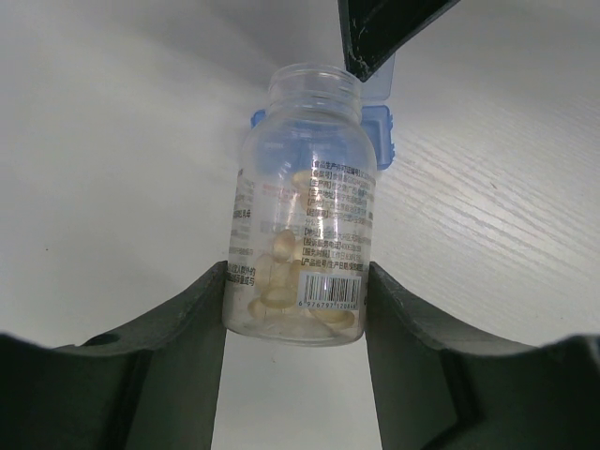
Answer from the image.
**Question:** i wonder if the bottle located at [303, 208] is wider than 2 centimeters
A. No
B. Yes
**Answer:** B.

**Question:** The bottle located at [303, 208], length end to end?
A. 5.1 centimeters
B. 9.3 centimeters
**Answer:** B.

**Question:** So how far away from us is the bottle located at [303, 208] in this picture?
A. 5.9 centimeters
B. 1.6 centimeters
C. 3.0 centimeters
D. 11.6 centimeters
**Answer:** D.

